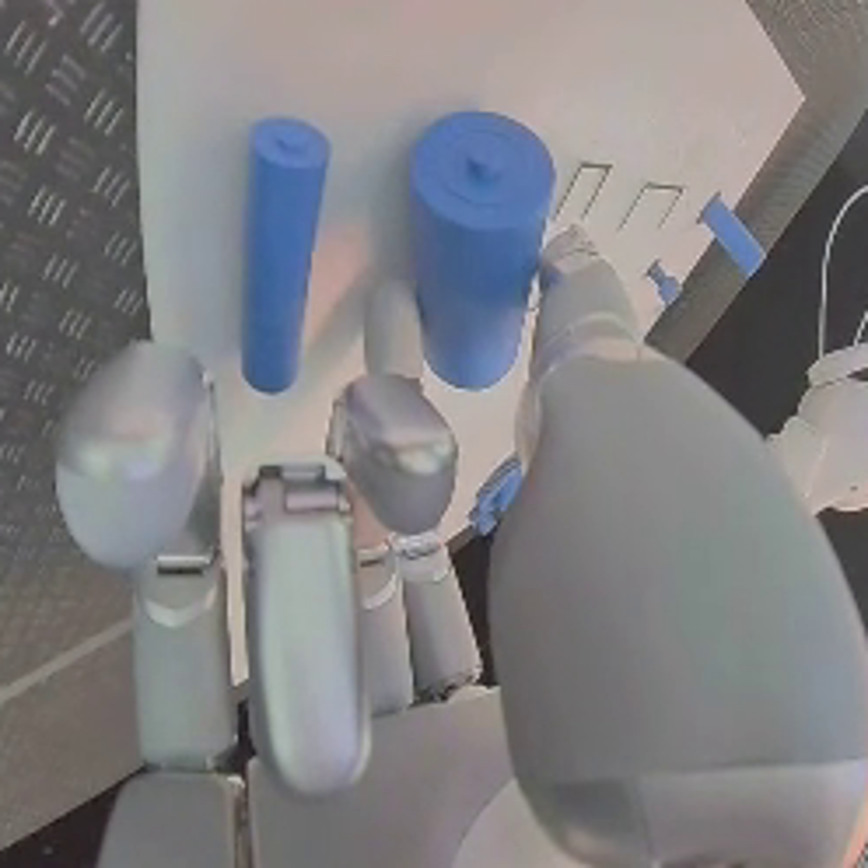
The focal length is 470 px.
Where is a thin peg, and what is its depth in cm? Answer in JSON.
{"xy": [278, 250], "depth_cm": 8.0}
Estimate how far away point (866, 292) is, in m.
0.62
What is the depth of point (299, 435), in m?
0.15
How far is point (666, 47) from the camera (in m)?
0.14
